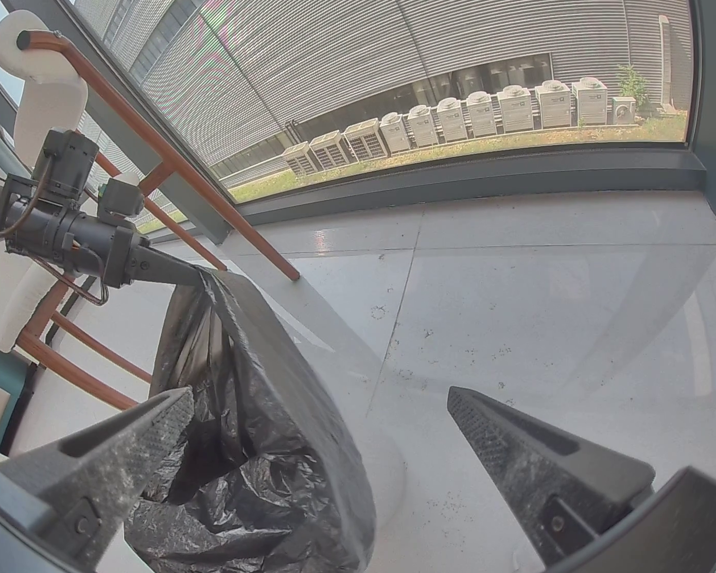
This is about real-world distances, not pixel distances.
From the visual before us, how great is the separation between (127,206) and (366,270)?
453 millimetres

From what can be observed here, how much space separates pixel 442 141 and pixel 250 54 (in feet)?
1.673

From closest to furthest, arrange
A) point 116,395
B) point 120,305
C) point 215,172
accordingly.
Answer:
point 116,395
point 215,172
point 120,305

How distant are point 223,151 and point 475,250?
844 millimetres

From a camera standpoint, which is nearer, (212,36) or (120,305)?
(212,36)

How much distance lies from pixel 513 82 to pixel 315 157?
1.743ft

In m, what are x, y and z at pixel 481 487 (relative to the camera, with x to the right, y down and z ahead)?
(0.161, 0.252, 0.283)

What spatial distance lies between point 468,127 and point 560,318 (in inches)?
16.65

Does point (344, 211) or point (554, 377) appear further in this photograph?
point (344, 211)

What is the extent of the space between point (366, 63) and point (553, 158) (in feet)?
1.433

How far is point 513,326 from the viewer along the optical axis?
0.383 metres

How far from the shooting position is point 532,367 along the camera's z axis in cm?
34.0

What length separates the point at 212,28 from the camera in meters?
0.412

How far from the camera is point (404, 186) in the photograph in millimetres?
599

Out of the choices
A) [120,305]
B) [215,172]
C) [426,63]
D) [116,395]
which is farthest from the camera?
[120,305]

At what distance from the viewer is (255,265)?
30.35 inches

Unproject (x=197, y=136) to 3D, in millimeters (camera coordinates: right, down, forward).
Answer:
(-554, -524, 746)

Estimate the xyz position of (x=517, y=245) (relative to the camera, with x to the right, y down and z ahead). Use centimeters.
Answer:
(29.3, -7.0, 45.6)

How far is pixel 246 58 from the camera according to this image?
1.577 ft

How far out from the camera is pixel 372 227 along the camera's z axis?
645mm

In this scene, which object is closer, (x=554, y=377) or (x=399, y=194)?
(x=554, y=377)

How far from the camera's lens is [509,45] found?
0.340 metres

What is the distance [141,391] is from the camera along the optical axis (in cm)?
64.9
